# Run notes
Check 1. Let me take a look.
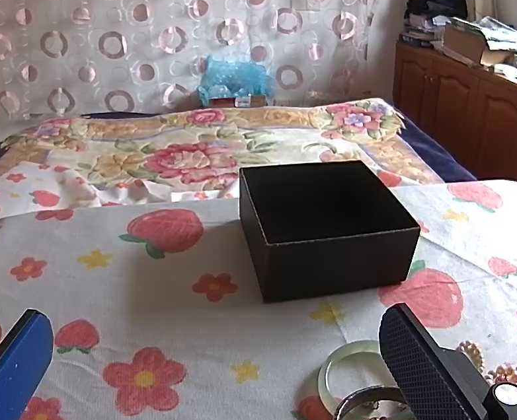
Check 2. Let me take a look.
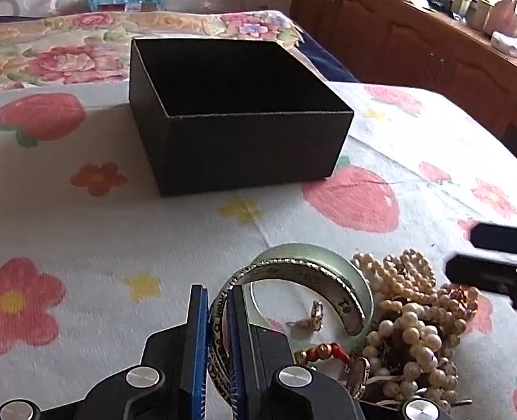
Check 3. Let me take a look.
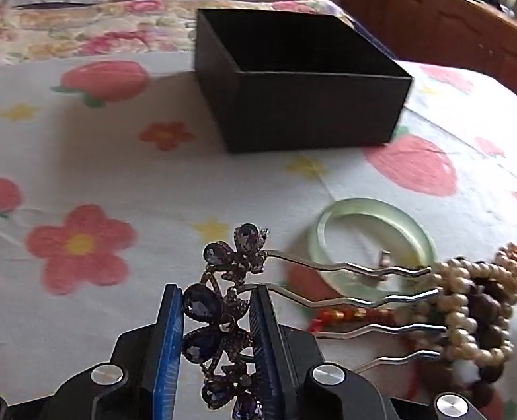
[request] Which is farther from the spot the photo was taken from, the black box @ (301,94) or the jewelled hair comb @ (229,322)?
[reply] The black box
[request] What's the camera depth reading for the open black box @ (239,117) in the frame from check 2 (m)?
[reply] 0.2 m
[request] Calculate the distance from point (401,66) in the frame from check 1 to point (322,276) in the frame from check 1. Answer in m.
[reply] 2.2 m
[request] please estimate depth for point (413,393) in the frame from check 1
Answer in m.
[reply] 0.1 m
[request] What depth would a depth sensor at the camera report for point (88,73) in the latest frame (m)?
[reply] 0.3 m
